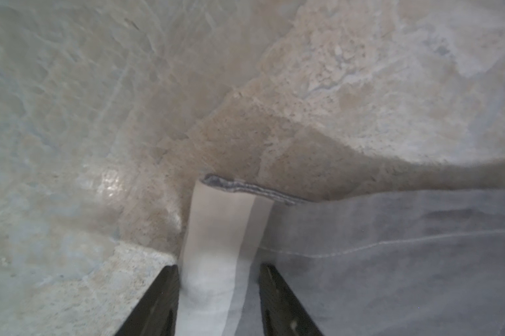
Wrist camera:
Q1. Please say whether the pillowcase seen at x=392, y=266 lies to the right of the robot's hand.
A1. yep

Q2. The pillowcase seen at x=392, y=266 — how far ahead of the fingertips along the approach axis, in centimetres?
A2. I'd say 0.5 cm.

